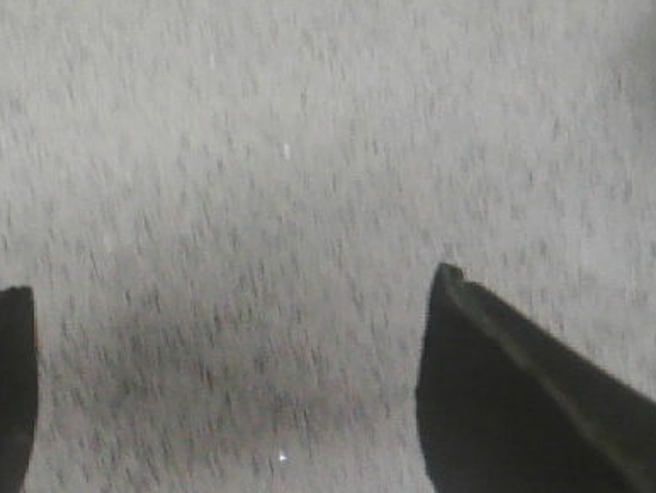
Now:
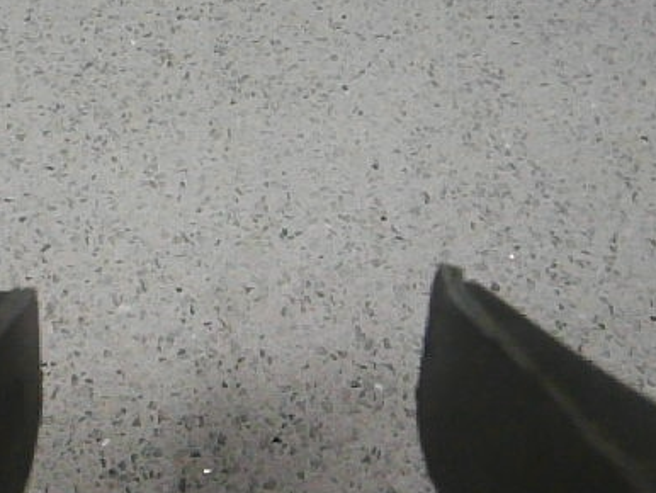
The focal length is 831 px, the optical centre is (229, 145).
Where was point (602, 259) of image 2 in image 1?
out of view
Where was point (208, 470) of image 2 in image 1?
out of view
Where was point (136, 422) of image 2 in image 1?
out of view
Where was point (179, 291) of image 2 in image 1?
out of view
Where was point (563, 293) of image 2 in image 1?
out of view
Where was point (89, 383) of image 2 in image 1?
out of view
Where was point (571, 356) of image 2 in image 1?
on the gripper
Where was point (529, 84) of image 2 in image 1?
hidden
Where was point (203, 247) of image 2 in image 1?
out of view
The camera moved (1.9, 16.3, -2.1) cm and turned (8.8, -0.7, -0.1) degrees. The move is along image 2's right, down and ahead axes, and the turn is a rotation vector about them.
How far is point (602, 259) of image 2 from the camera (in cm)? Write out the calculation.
In image 1: out of view, so can't triangulate
Depth ~ 27.0 cm
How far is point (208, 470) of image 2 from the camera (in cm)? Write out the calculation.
In image 1: out of view, so can't triangulate
Depth ~ 23.7 cm
